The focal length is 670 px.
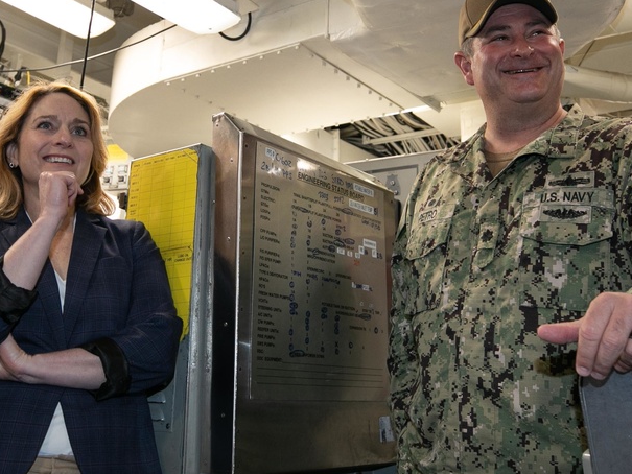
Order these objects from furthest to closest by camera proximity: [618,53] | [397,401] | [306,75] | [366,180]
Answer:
[618,53], [306,75], [366,180], [397,401]

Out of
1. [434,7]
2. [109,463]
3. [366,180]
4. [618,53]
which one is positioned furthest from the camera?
[618,53]

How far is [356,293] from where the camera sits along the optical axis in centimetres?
208

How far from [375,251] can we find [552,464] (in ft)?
3.32

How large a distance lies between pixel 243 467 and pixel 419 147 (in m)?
5.19

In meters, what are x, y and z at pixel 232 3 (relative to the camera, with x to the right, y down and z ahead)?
(-0.41, -1.13, 3.31)

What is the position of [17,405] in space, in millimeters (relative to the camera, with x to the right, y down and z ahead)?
(-639, 361, 1408)

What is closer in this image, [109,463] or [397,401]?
[109,463]

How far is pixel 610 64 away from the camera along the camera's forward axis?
4656mm

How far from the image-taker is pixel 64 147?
5.66ft

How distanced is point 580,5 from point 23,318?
8.09 feet

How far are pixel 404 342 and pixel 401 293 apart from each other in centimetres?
14

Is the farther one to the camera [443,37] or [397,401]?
[443,37]

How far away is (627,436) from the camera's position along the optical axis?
0.79 m

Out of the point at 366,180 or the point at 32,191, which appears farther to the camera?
the point at 366,180

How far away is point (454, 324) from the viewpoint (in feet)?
5.12

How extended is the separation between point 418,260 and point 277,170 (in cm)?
45

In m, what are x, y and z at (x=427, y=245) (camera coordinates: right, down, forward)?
(0.28, 0.02, 1.72)

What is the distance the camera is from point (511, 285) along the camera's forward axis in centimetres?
148

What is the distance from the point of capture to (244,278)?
1.67m

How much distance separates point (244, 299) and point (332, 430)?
1.61 feet

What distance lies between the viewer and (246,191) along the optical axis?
171cm

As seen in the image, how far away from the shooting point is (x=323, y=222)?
1.98 meters
